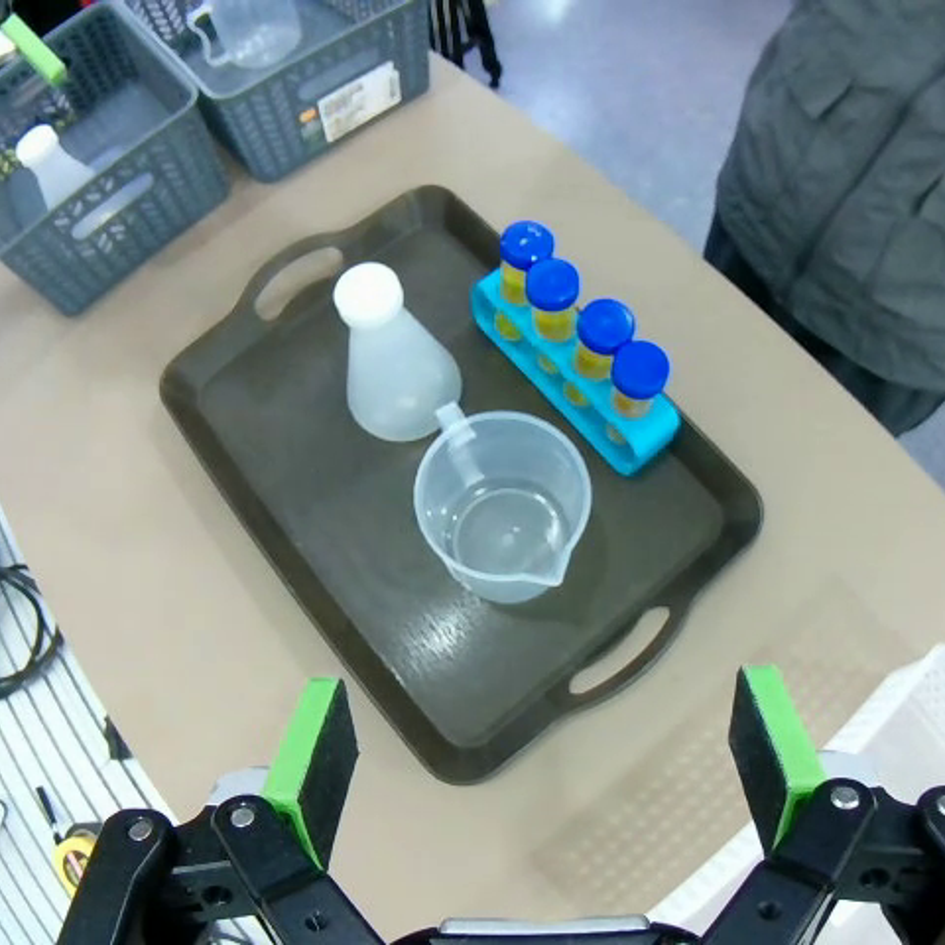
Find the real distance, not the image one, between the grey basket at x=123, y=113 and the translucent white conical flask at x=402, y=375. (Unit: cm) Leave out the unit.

55.0

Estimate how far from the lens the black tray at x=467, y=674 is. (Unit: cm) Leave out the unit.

46.2

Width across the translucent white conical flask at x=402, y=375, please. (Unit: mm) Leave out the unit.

61

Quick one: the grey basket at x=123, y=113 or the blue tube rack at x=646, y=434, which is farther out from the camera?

grey basket

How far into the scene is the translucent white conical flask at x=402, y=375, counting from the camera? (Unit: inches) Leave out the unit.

17.6

